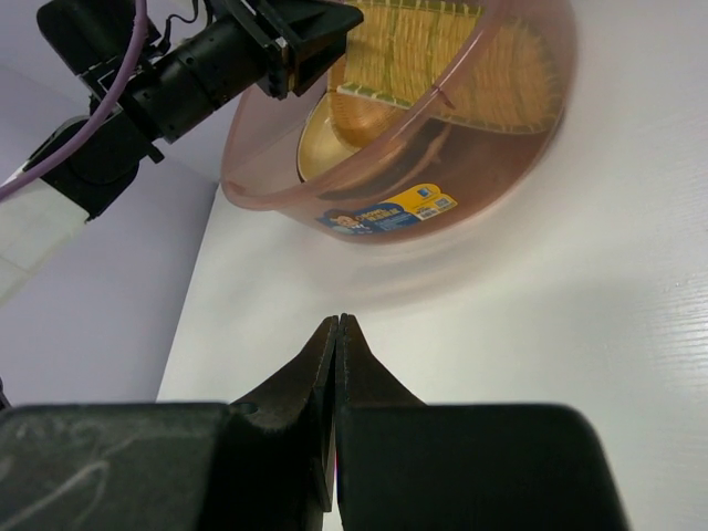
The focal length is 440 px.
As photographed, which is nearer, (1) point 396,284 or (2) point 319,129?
(1) point 396,284

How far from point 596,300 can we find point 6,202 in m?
0.424

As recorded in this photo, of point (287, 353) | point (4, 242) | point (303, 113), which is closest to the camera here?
point (4, 242)

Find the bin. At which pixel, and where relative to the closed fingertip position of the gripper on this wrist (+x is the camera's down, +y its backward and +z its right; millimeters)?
(520, 144), offset (-125, -220, 145)

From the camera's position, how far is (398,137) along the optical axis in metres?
0.307

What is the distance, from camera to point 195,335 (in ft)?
2.500

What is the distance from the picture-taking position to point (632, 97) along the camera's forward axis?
356 mm

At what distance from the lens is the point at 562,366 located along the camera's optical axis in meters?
0.313

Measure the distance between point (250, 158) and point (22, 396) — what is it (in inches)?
22.29

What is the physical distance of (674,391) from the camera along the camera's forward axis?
262 millimetres

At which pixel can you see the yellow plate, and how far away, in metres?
(319, 151), 0.551 metres

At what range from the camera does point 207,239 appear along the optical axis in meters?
0.897

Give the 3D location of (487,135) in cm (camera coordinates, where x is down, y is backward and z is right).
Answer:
(-10.5, -34.2, 10.3)

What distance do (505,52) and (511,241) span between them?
0.154 metres

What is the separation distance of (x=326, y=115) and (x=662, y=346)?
43.7cm

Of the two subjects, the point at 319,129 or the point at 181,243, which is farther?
the point at 181,243

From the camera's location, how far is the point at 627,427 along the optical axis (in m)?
0.272

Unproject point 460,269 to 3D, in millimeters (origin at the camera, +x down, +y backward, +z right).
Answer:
(0, -411, 98)

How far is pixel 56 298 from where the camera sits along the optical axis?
780mm
